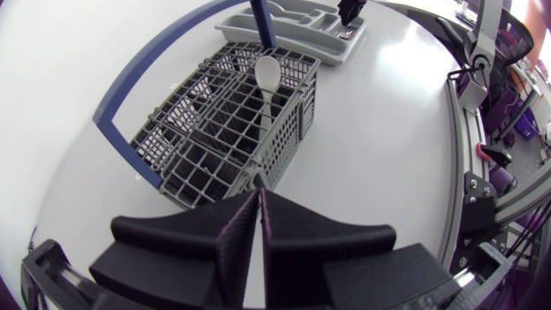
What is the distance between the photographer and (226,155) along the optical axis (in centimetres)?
16.6

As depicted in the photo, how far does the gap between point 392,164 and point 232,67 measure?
10.73 inches

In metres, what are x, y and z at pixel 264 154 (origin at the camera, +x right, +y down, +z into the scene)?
(-0.009, 0.000, 0.180)

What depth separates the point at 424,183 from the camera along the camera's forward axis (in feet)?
0.812

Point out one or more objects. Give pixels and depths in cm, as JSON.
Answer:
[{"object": "spoon", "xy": [269, 72], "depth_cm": 18.9}, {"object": "basket", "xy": [224, 130], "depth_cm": 18.1}]

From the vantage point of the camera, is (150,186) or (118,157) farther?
(118,157)

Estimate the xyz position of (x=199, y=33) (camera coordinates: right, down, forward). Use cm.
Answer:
(-25.7, -40.9, 54.7)

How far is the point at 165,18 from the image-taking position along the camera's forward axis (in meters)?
0.512

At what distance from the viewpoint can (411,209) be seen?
0.234 m

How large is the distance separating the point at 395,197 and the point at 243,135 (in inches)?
9.07

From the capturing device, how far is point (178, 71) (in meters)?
0.445

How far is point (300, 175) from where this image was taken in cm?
28.0

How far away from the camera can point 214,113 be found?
19.2cm

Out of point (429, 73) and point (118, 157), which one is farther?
point (429, 73)

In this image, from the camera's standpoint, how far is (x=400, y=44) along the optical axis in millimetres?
427

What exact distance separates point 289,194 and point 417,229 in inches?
7.86

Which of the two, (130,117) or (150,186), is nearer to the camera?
(150,186)
